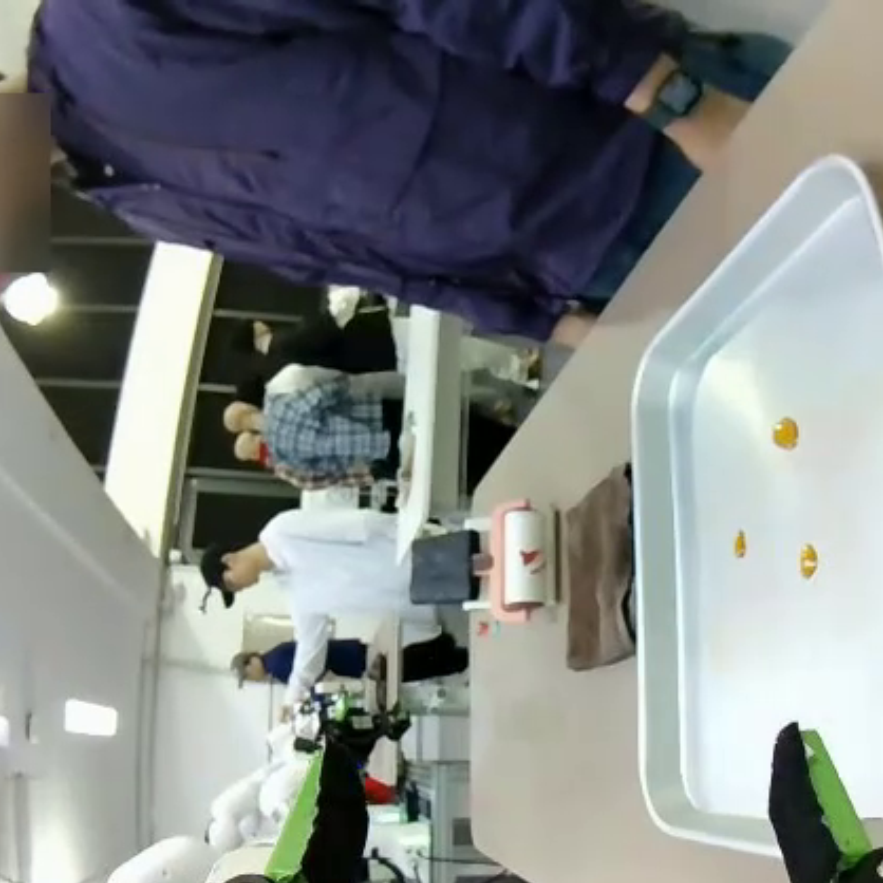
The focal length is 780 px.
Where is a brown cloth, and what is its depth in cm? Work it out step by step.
Position in the image: (603, 634)
Opposite edges: (598, 485), (601, 666)
Size in the image = √((601 − 598)² + (666 − 485)²) = 181 px
True size ≈ 16.4 cm
Distance = focal length × true size / size in the image = 780 × 16.4 / 181 = 70.7 cm
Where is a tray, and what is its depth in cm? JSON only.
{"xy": [795, 332], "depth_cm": 43.0}
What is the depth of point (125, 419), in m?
5.10
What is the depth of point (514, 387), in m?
4.31
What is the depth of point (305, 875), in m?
0.10
